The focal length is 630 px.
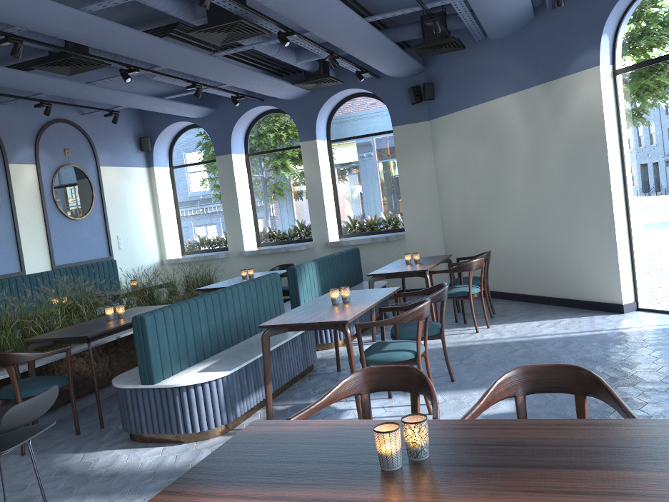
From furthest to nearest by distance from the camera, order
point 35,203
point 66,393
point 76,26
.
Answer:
point 35,203
point 66,393
point 76,26

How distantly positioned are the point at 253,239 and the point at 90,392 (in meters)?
5.34

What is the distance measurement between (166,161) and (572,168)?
7.53 meters

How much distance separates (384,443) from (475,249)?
7.55m

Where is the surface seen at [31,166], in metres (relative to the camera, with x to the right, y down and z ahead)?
(-4.30, -1.21, 9.07)

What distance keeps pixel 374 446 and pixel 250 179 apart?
9701mm

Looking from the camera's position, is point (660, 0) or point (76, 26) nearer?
point (76, 26)

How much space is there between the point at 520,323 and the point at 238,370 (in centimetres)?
360

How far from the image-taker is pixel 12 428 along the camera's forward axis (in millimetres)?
2389

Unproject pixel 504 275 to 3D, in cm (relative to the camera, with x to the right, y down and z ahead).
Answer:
(232, 33, 859)

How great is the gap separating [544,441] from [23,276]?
8341mm

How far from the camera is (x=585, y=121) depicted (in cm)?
694

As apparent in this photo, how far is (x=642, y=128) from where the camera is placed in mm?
6538

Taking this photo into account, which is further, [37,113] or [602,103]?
[37,113]

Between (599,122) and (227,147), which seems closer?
(599,122)

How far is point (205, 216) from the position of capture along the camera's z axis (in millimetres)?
11814

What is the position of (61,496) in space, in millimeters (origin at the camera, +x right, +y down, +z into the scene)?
(-1652, 1488, 3881)

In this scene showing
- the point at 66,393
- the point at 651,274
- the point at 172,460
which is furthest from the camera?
the point at 651,274

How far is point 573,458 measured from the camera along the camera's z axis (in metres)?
1.75

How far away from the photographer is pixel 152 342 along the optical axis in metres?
4.51

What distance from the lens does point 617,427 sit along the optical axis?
192 cm

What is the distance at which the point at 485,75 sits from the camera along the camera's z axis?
8.35m

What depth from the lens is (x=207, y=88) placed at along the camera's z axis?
9258 millimetres
